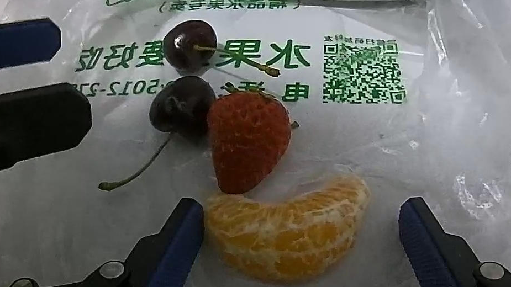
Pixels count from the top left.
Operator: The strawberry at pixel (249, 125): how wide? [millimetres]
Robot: 30
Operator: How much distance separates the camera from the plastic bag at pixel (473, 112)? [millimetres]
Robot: 133
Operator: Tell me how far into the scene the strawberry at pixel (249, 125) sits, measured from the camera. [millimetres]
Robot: 120
